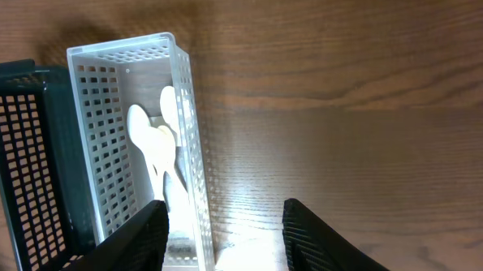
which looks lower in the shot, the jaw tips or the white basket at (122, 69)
The jaw tips.
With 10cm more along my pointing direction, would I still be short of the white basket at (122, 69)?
Yes.
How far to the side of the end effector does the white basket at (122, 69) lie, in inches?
5.4 left
